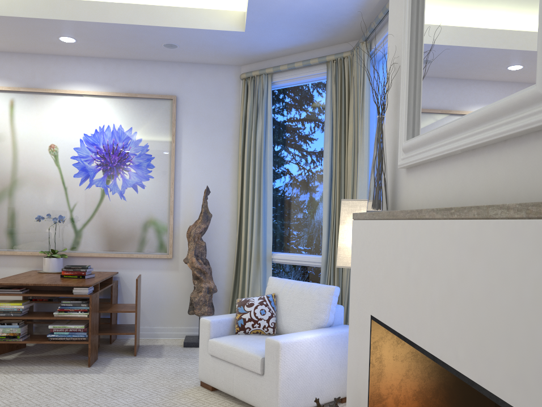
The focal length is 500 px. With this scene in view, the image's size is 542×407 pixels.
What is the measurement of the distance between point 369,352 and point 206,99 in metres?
3.40

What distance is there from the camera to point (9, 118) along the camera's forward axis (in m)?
4.45

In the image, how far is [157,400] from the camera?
2.95 meters

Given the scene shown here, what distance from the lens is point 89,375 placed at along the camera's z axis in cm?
339

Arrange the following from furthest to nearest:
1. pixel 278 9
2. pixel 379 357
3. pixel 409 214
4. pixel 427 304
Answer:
pixel 278 9 > pixel 379 357 > pixel 409 214 > pixel 427 304

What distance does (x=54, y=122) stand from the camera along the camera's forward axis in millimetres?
4487

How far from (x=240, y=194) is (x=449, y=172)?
10.5 feet

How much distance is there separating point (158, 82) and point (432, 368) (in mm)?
3676

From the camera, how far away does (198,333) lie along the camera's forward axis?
14.9ft

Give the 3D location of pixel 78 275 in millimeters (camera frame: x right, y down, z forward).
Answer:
(-1512, 561, 3924)

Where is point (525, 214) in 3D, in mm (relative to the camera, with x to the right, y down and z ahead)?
(431, 18, 847)

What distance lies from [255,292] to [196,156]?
1333 mm

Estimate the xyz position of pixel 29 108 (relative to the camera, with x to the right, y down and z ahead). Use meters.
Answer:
(-2.12, -0.83, 4.47)

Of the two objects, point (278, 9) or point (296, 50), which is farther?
point (296, 50)

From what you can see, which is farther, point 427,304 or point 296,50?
point 296,50

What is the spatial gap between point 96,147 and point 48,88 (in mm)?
654

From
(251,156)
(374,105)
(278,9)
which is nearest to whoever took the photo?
(278,9)

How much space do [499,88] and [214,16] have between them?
10.1 ft

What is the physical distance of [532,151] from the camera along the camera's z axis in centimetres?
101

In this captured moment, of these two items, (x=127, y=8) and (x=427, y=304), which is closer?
(x=427, y=304)

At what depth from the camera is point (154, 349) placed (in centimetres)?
411

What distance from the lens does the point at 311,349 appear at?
2789 millimetres

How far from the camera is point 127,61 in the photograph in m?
4.57
